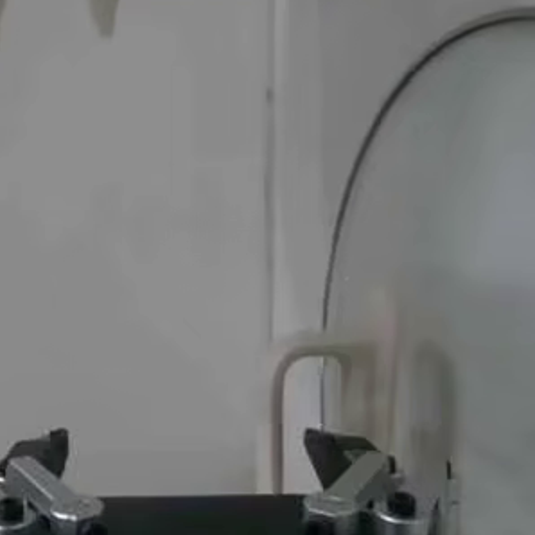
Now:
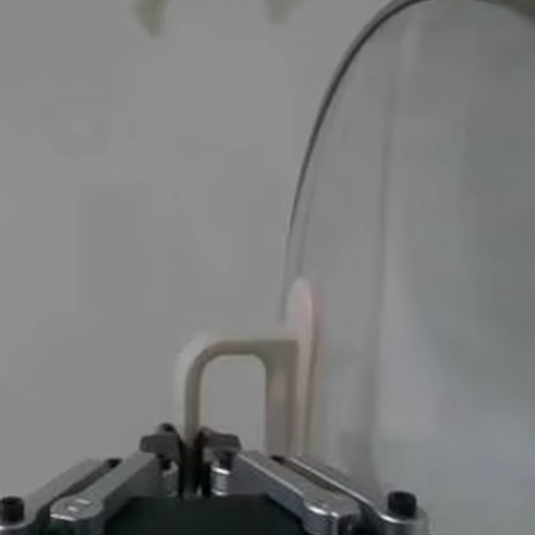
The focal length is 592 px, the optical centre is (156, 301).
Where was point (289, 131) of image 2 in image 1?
[178, 141]
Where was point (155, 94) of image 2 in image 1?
[42, 107]
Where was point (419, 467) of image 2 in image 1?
[306, 466]
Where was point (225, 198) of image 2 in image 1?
[118, 208]
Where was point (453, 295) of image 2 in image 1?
[321, 297]
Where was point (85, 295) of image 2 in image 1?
out of view
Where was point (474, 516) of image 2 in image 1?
hidden
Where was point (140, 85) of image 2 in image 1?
[28, 99]
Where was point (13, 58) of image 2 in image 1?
out of view
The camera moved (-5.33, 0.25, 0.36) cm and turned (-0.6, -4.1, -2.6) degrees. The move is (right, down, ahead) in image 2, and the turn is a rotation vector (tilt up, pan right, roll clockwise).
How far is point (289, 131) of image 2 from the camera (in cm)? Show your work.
In image 1: (178, 141)
Lens distortion: small
Corrected for the turn = (178, 141) rotated by (0.6, 4.1, 2.6) degrees = (228, 136)
Shift in x = 228 - 289 = -61 px
Pixels from centre = 228 - 156 = 72 px
Depth = (focal length × move right - pixels from centre × move ahead) / shift = (592 × (-5.33) - 72 × 0.36) / (-61) = (-3155.36 - 25.92) / (-61) = -3181.28 / (-61) = 52.2 cm
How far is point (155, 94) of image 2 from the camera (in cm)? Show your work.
In image 1: (42, 107)
Lens distortion: small
Corrected for the turn = (42, 107) rotated by (0.6, 4.1, 2.6) degrees = (94, 98)
Shift in x = 94 - 155 = -61 px
Pixels from centre = 94 - 156 = -62 px
Depth = (focal length × move right - pixels from centre × move ahead) / shift = (592 × (-5.33) - (-62) × 0.36) / (-61) = (-3155.36 - (-22.32)) / (-61) = -3133.04 / (-61) = 51.4 cm
